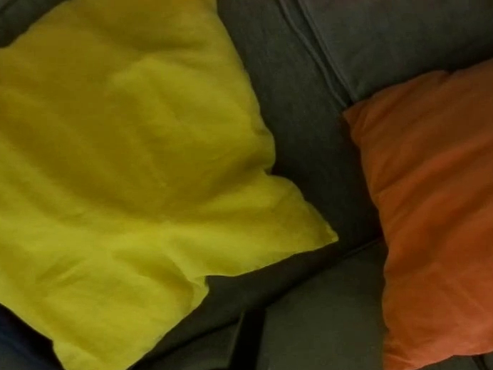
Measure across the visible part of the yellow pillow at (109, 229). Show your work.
Real size: about 36.6 cm
Edges: (13, 43), (164, 334)
Size in pixels = sqrt((164 - 13)^2 + (334 - 43)^2) = 328 px
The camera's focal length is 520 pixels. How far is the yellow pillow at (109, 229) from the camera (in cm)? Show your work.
Distance = focal length * real size / size in pixels = 520 * 36.6 / 328 = 58.0 cm
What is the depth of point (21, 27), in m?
0.618
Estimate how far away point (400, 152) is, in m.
0.633
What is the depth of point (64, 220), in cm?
53.6
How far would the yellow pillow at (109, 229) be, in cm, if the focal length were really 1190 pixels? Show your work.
Distance = focal length * real size / size in pixels = 1190 * 36.6 / 328 = 132.8 cm
